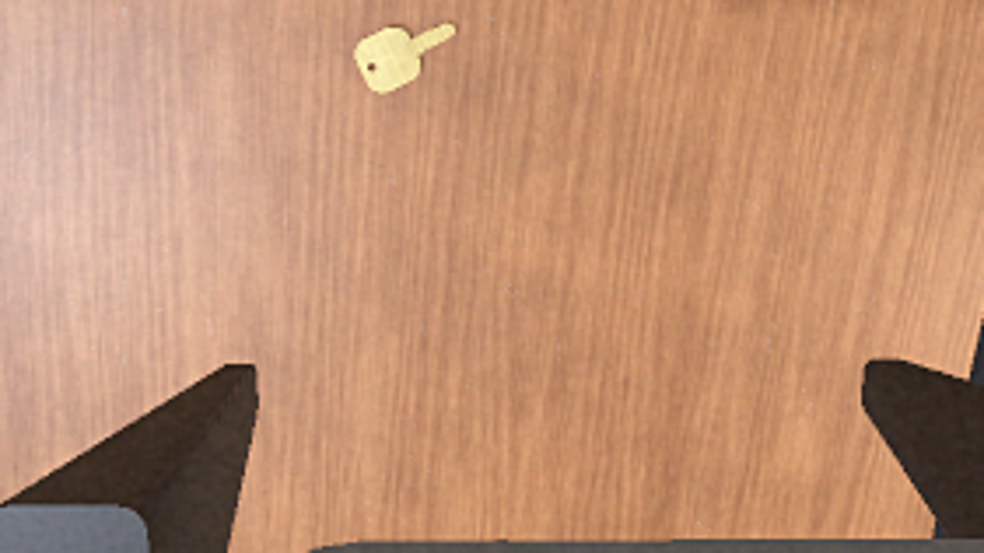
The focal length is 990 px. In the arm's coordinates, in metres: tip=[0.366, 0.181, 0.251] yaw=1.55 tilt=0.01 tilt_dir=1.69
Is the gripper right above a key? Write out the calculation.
Key: pixel (397, 54)
Going straight down, the gripper lands at: (462, 127)
Error right in the image ≈ -0.028 m
Error up in the image ≈ 0.031 m
Image right, in the arm's axes = (cos(yaw), sin(yaw)) = (cos(1.55), sin(1.55)) = (0.021, 1.000)
Image up, in the arm's axes = (-sin(yaw), cos(yaw)) = (-1.000, 0.021)
Move = error right · image right + error up · image up = -0.028 · (0.021, 1.000) + 0.031 · (-1.000, 0.021) = (-0.032, -0.027) m
New position = tip + move = (0.366, 0.181) + (-0.032, -0.027) = (0.334, 0.154) m
Distance to move = √((-0.032)² + (-0.027)²) = 0.042 m
Lined up (within 0.02 m)? 0.042 ≥ 0.02, so no
